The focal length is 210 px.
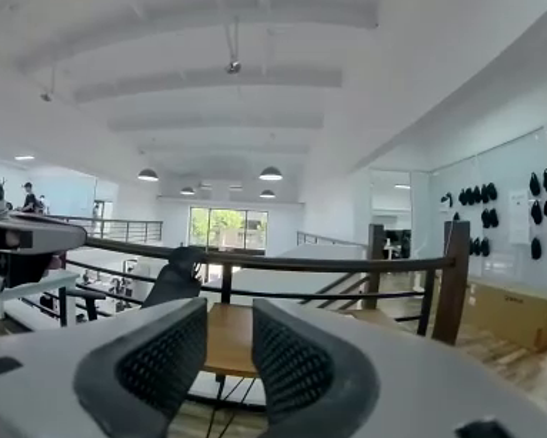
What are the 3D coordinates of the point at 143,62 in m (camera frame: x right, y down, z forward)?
(-2.008, -2.509, 2.480)

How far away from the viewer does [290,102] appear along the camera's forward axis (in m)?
4.056

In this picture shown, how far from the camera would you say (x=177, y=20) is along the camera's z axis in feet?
5.785

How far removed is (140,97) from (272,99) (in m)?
2.739

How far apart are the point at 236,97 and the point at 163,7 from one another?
2261mm

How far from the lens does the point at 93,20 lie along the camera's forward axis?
143.7 cm

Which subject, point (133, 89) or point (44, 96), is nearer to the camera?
point (44, 96)

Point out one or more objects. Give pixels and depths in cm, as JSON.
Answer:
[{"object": "table", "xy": [227, 338], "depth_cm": 86.5}]

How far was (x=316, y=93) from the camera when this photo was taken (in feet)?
12.356

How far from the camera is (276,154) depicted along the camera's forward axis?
19.496ft

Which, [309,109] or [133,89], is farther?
[309,109]

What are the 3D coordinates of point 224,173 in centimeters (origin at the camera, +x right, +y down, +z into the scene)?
(-135.2, -128.0, 585.9)

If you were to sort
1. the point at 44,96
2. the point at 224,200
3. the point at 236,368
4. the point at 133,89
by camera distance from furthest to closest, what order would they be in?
the point at 224,200
the point at 133,89
the point at 44,96
the point at 236,368

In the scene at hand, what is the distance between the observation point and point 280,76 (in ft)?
10.576

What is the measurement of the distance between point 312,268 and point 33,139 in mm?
6329

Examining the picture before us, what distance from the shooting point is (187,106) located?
3.927 metres

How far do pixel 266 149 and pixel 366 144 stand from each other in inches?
137.20

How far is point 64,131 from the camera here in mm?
3422
